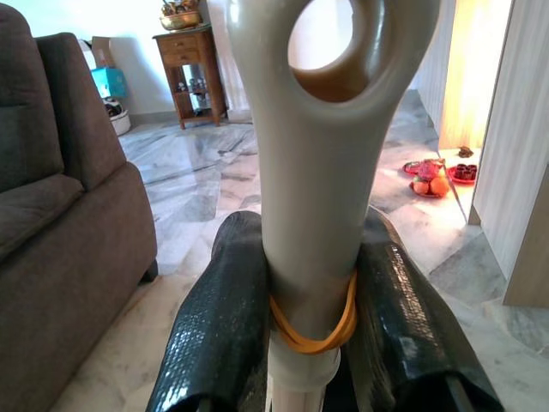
How far apart are the spot at [39, 316] and the spot at [225, 206] in real space, point to point in inches?
37.6
Taking 20 inches as the threshold, is the spot at [503, 81] beyond it from the camera?
yes
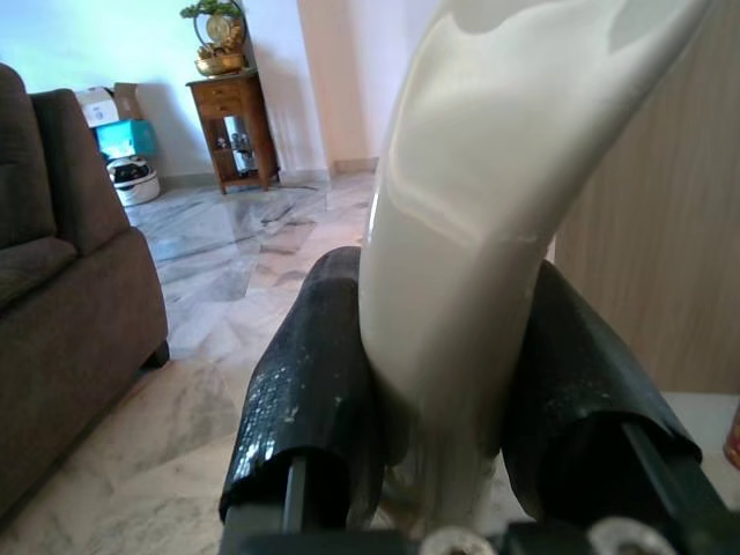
How far apart are the spot at [479, 500] and the spot at [590, 230] in real space, point to point in inches?
38.9
Taking 10 inches as the threshold, is the spot at [722, 102] beyond it from the camera?
yes
